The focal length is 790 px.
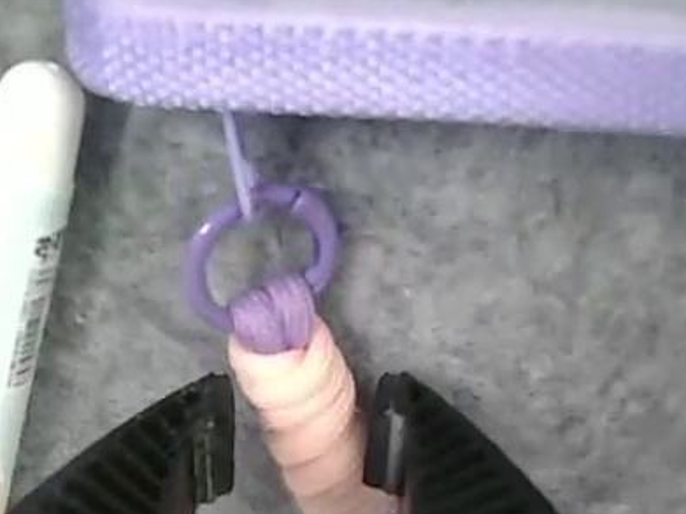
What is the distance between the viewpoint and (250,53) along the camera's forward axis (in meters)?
0.083

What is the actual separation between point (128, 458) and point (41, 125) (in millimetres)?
45

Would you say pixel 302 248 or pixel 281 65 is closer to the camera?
pixel 281 65

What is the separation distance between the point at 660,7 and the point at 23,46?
0.269ft

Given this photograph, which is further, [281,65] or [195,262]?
[195,262]

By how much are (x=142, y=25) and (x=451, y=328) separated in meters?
0.065

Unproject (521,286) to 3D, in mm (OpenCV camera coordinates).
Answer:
(26, 4, 118)

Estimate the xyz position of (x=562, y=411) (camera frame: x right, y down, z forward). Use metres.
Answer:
(0.035, 0.024, 0.127)

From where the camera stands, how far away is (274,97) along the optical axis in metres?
0.085

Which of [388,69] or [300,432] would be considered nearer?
[388,69]

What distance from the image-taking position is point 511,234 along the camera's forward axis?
115 mm

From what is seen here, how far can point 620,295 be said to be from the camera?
11.8cm

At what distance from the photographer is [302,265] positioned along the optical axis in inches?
4.66

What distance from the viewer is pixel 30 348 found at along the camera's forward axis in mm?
118

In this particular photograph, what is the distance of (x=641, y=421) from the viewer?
12.8 centimetres

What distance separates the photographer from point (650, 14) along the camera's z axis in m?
0.101

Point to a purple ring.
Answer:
(262, 260)

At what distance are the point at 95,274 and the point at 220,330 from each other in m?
0.021
